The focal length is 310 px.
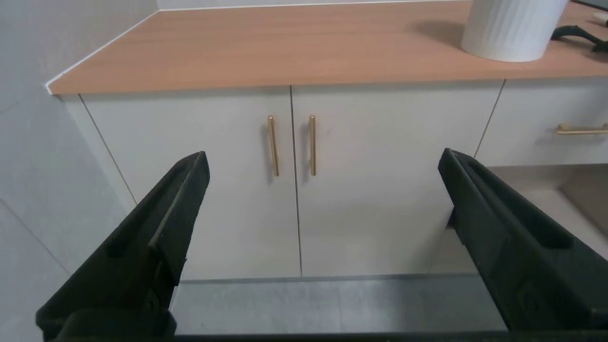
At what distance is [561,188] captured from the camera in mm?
812

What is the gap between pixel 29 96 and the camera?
481 millimetres

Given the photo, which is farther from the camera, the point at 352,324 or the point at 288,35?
the point at 352,324

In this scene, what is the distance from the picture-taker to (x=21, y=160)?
459mm

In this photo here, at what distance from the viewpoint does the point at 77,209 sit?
1.868 ft

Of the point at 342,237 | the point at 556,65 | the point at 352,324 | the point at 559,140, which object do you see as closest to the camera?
the point at 556,65

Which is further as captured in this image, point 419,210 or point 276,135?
point 419,210

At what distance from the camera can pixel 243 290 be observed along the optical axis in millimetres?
1046

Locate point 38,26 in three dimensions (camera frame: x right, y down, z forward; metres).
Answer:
(-0.428, -0.239, 0.508)

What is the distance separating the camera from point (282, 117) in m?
0.572

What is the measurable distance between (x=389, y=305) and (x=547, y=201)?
0.533 metres

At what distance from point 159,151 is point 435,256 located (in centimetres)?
77.4

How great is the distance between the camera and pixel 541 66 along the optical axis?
52.6 centimetres

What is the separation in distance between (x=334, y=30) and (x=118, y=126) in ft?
1.648

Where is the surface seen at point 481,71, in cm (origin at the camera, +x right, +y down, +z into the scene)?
(29.7, -16.9, 51.7)

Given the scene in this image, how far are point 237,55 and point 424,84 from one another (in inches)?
13.68

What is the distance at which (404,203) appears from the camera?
29.19 inches

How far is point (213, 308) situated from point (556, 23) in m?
1.099

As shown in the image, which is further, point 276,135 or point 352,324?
point 352,324

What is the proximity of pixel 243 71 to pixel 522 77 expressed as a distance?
0.470 m

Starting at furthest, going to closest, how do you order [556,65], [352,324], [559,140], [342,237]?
[352,324] > [342,237] > [559,140] > [556,65]

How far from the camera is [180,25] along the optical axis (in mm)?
810

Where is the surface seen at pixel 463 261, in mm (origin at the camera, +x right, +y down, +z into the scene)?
(472, 260, 915)
